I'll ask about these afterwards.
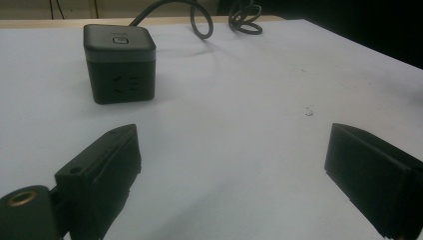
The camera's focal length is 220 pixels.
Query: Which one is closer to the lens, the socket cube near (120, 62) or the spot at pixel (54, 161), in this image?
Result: The spot at pixel (54, 161)
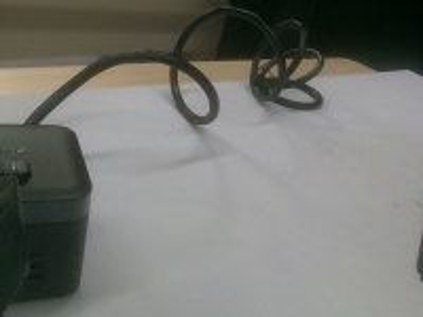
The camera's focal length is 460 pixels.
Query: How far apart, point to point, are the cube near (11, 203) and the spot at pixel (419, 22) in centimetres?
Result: 118.0 cm
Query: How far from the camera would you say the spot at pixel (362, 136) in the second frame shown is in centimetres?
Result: 44.2 cm
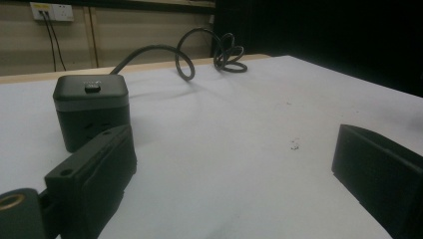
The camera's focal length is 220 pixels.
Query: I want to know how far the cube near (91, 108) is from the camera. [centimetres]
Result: 19.0 cm
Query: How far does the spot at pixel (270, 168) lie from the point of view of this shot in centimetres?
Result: 22.4 cm
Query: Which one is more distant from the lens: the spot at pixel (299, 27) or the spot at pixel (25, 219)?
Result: The spot at pixel (299, 27)
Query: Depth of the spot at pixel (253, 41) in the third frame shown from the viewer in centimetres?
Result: 144.5 cm
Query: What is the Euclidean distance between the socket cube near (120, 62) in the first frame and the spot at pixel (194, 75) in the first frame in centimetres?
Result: 11.4 cm
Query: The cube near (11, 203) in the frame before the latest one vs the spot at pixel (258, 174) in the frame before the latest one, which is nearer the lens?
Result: The cube near (11, 203) in the frame before the latest one
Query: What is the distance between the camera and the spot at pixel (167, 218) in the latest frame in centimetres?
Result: 16.1 cm
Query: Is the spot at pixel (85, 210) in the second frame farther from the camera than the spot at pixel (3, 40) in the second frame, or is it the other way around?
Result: The spot at pixel (3, 40) in the second frame
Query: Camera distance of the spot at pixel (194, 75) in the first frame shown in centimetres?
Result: 28.8 cm
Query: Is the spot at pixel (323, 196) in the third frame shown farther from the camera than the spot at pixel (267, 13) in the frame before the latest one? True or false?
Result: False
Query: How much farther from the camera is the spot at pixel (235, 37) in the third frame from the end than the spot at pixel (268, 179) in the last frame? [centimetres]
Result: 21.6 cm
